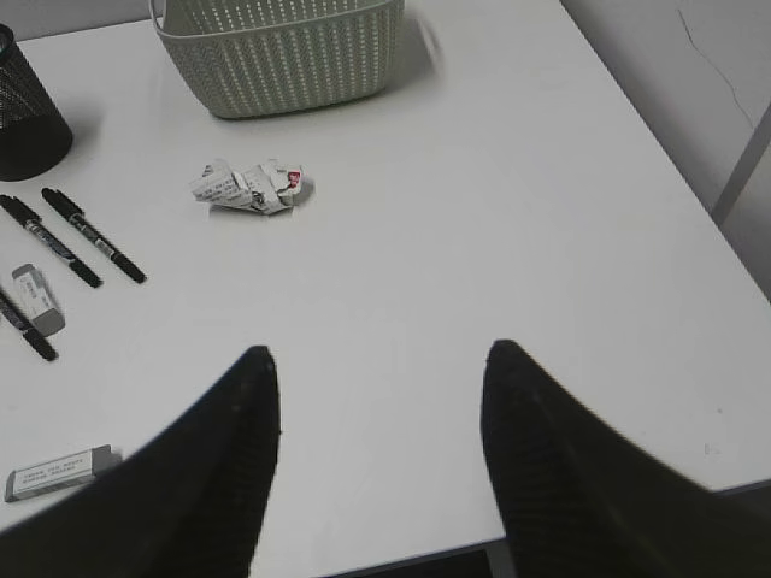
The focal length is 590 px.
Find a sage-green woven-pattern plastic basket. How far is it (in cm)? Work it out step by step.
Pixel: (283, 54)
Edge pixels: (172, 59), (393, 59)
Apparent size = 393 - 172 = 221 px
Real size ~ 17.2 cm
Distance = focal length * real size / apparent size = 590 * 17.2 / 221 = 45.9 cm
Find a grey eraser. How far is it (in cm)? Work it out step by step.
Pixel: (59, 473)
Edge pixels: (57, 459), (66, 487)
Apparent size = sqrt((66 - 57)**2 + (487 - 459)**2) = 29 px
Real size ~ 1.6 cm
Distance = focal length * real size / apparent size = 590 * 1.6 / 29 = 32.6 cm
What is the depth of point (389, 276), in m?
0.398
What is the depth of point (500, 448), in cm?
10.7
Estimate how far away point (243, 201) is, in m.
0.431
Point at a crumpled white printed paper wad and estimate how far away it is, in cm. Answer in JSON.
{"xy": [251, 186], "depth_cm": 43.2}
